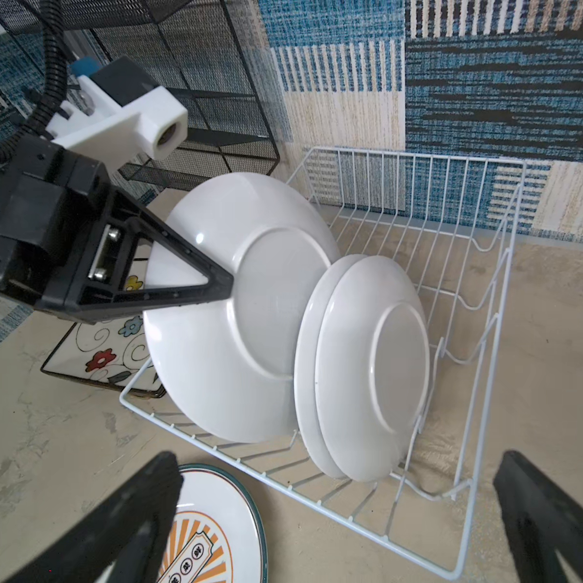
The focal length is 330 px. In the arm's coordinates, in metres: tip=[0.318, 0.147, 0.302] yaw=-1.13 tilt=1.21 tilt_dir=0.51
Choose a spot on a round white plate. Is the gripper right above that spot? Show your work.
Round white plate: at (371, 359)
Going straight down, the gripper lands at: (388, 566)
Offset right in the picture: about 0.006 m (measured in the arm's xy plane; from this camera angle, the point appears left of the landing spot)
Offset up in the picture: about 0.116 m
Picture right, in the arm's axes = (cos(yaw), sin(yaw)) = (cos(-1.13), sin(-1.13)) = (0.427, -0.904)
Picture up, in the arm's axes = (-sin(yaw), cos(yaw)) = (0.904, 0.427)
Move = offset right * picture right + offset up * picture up = 0.006 * (0.427, -0.904) + 0.116 * (0.904, 0.427) = (0.107, 0.044) m
New position = tip + move = (0.318, 0.147) + (0.107, 0.044) = (0.425, 0.191) m
Distance to move = sqrt(0.107^2 + 0.044^2) = 0.116 m
Lined up (within 0.02 m)? 0.116 >= 0.02, so no
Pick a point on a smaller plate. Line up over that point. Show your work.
Smaller plate: at (215, 549)
Going straight down, the gripper lands at: (388, 566)
Offset right in the picture: about -0.169 m
Offset up in the picture: about 0.014 m
Picture right, in the arm's axes = (cos(yaw), sin(yaw)) = (cos(-1.13), sin(-1.13)) = (0.427, -0.904)
Picture up, in the arm's axes = (-sin(yaw), cos(yaw)) = (0.904, 0.427)
Move = offset right * picture right + offset up * picture up = -0.169 * (0.427, -0.904) + 0.014 * (0.904, 0.427) = (-0.060, 0.159) m
New position = tip + move = (0.318, 0.147) + (-0.060, 0.159) = (0.258, 0.306) m
Distance to move = sqrt((-0.060)^2 + 0.159^2) = 0.170 m
Lined up already (within 0.02 m)? 0.170 >= 0.02, so no
